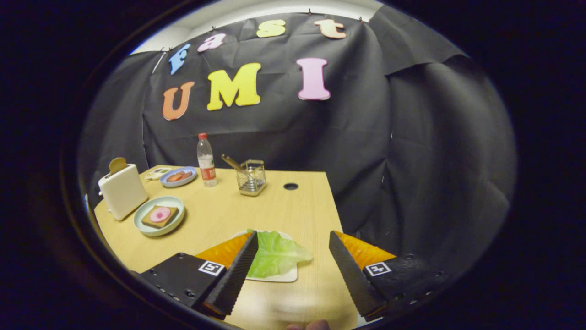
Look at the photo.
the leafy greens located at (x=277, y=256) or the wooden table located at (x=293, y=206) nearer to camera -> The leafy greens, it seems.
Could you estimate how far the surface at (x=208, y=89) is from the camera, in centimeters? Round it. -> The depth is 68 centimeters.
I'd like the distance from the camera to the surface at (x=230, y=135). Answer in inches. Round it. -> Close to 31 inches.
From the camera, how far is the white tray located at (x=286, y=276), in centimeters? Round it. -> The white tray located at (x=286, y=276) sits about 18 centimeters away.
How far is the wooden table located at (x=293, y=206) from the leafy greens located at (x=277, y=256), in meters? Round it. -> Best guess: 0.22 meters.
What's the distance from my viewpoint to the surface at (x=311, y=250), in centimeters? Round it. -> 25 centimeters, roughly.
